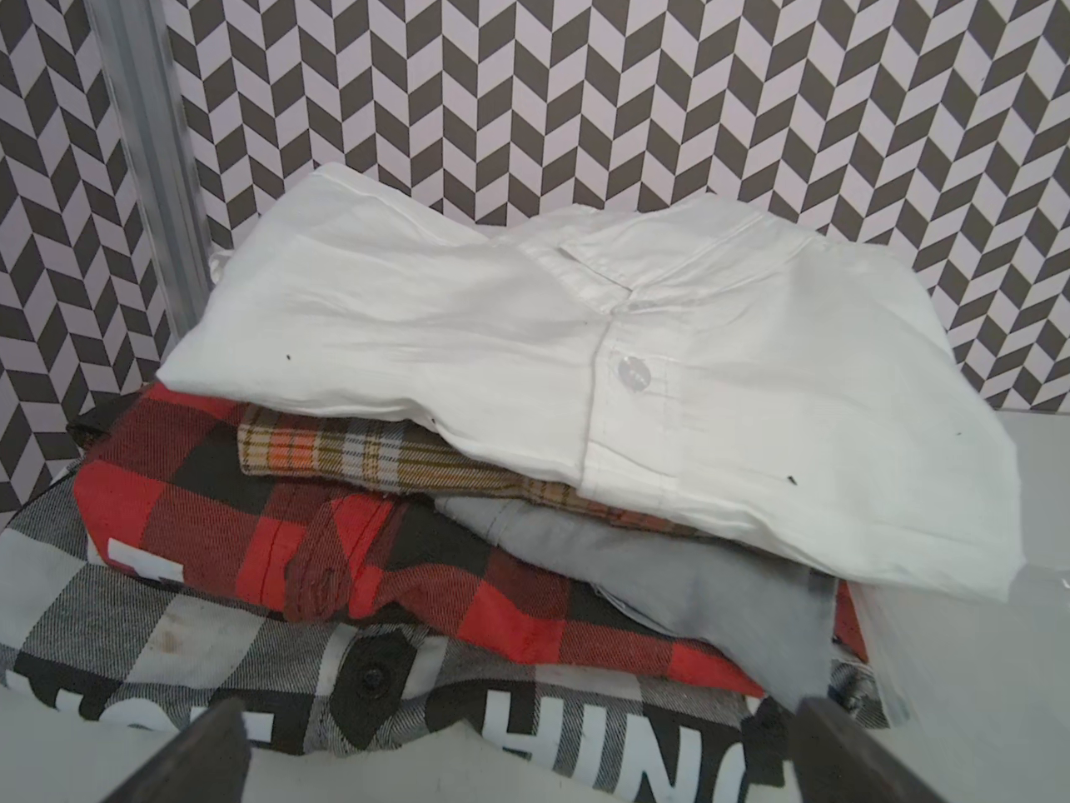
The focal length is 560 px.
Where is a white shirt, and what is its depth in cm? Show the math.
Pixel: (694, 361)
Endpoints: (248, 237), (1012, 452)
Apparent size = √((1012 - 248)² + (452 - 237)²) = 794 px
Actual size ≈ 27.0 cm
Distance from the camera = focal length × actual size / apparent size = 560 × 27.0 / 794 = 19.0 cm
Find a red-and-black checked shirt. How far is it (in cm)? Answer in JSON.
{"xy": [306, 548], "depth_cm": 19.5}
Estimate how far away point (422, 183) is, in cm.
42.1
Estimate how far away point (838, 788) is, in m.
0.075
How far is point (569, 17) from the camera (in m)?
0.370
